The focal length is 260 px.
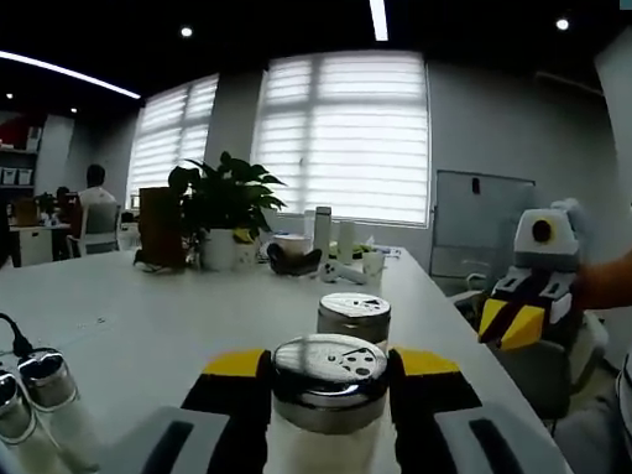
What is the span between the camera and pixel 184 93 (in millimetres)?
2867

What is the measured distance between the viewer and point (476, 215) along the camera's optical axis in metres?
1.701

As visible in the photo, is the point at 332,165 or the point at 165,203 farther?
the point at 332,165

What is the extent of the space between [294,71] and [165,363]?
112.83 inches

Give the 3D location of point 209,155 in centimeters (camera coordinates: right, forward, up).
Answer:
(-120.8, 266.1, 91.2)

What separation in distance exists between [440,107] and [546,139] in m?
1.116

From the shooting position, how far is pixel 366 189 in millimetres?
2242

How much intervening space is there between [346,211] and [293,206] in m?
0.510

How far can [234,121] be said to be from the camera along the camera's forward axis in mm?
2553

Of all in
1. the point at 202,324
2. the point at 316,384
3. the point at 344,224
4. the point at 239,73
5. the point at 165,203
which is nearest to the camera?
the point at 316,384

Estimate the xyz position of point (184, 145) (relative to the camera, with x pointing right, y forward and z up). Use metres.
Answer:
(-1.678, 2.861, 1.150)

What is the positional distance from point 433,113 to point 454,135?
0.276 meters

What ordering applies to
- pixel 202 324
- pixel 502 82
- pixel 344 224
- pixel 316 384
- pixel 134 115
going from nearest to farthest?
1. pixel 316 384
2. pixel 202 324
3. pixel 344 224
4. pixel 502 82
5. pixel 134 115

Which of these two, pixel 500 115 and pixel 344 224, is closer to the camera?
pixel 344 224

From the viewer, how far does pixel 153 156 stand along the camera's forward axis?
9.987ft

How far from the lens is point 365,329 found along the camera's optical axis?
16.2 cm

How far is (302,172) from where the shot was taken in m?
2.405

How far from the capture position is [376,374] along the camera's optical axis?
0.307 ft

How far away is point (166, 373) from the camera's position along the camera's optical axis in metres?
0.231

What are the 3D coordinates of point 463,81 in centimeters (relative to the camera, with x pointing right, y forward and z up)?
(135.6, 183.2, 147.6)

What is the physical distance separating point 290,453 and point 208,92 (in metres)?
3.540

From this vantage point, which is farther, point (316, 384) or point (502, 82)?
point (502, 82)

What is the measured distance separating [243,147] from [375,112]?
1.374 metres
